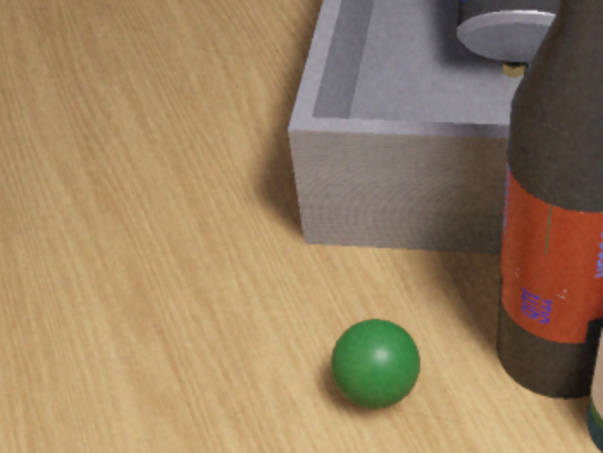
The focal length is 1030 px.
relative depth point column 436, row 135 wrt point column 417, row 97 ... -13.8 cm
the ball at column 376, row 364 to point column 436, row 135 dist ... 11.2 cm
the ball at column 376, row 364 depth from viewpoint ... 42.9 cm
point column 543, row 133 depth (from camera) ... 35.8 cm
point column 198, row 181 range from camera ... 57.9 cm
